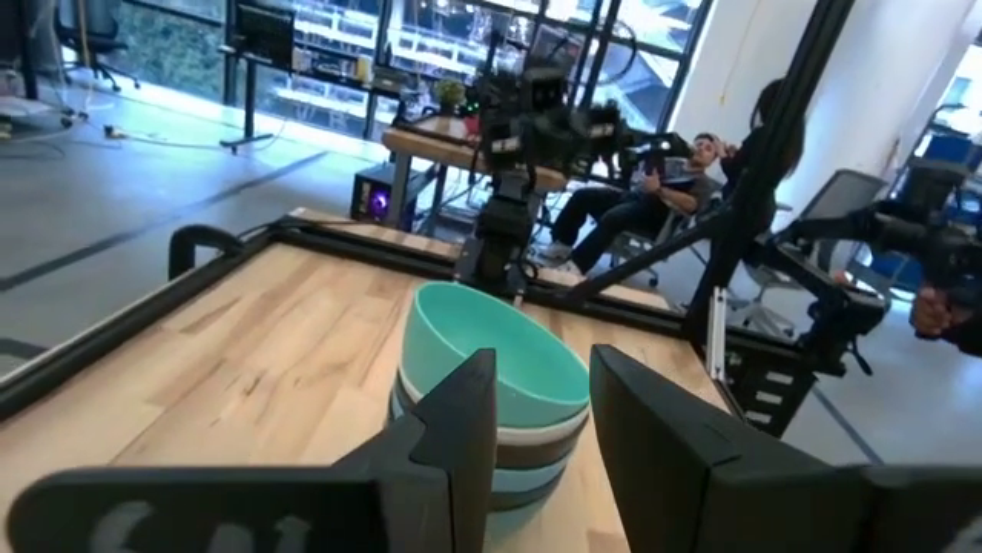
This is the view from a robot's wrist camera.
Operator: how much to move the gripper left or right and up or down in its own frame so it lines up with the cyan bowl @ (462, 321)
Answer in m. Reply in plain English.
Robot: It's 0.039 m left and 0.121 m down.
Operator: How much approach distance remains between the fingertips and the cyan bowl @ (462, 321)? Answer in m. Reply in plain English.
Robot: 0.288 m from the fingertips.
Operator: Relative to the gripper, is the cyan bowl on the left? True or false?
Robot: true
